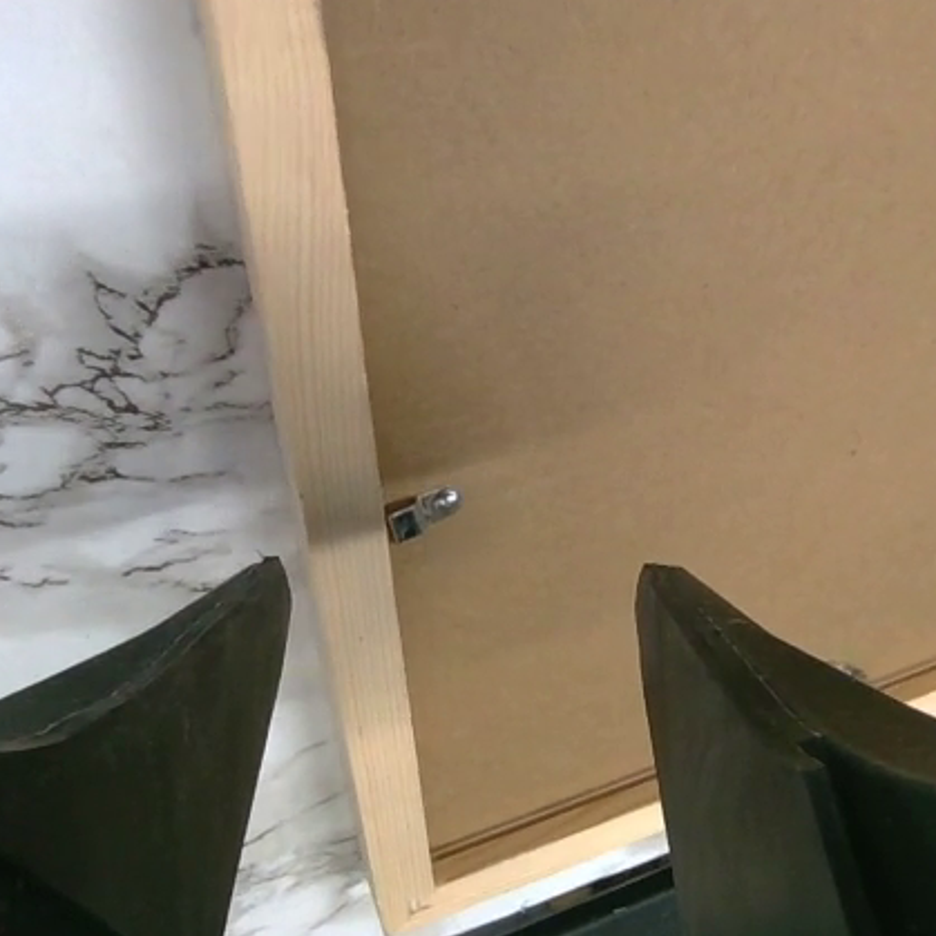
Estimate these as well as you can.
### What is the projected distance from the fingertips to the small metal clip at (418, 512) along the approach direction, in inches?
Around 1.1 inches to go.

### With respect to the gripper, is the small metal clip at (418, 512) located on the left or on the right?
For the small metal clip at (418, 512), it's left.

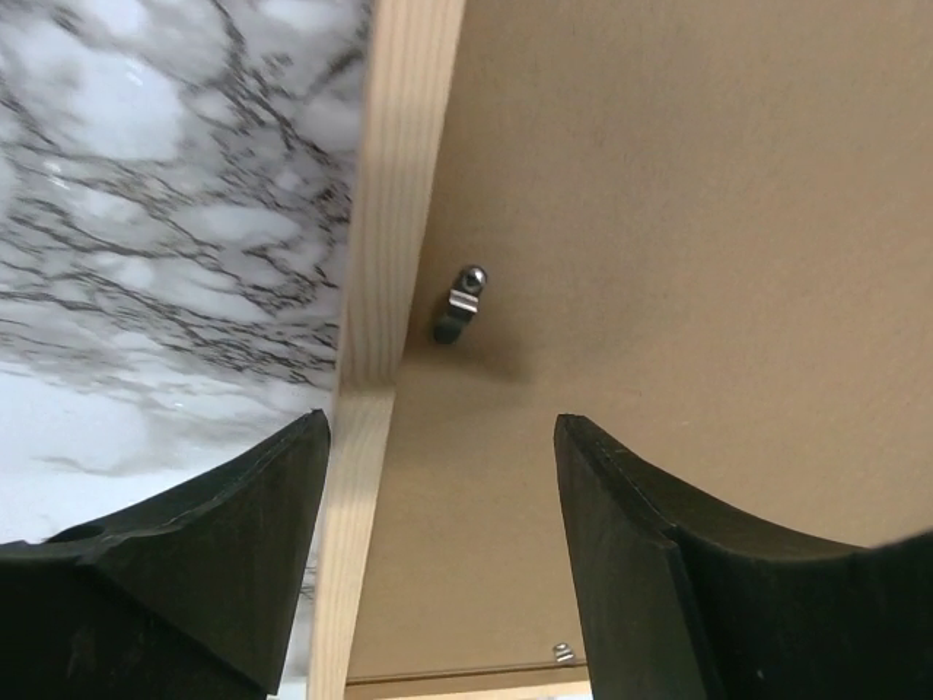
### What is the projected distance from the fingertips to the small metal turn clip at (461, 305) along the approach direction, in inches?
Around 0.9 inches to go.

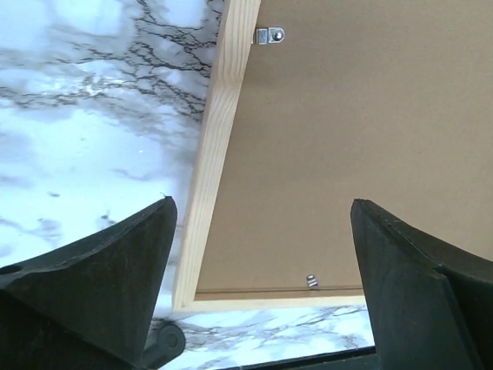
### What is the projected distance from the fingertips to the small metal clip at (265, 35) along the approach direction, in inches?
Around 3.5 inches to go.

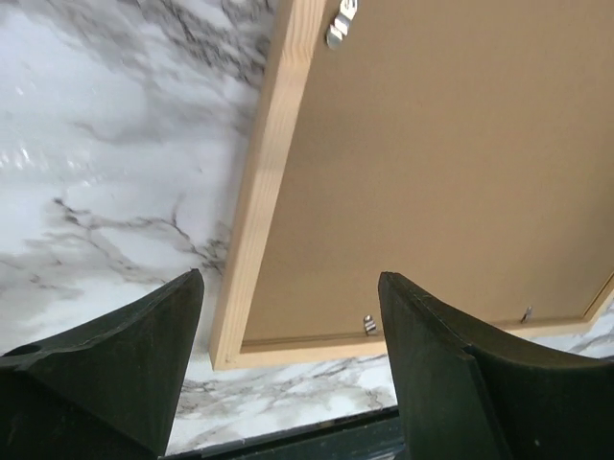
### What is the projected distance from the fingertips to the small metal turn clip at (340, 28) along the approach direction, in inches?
Around 4.3 inches to go.

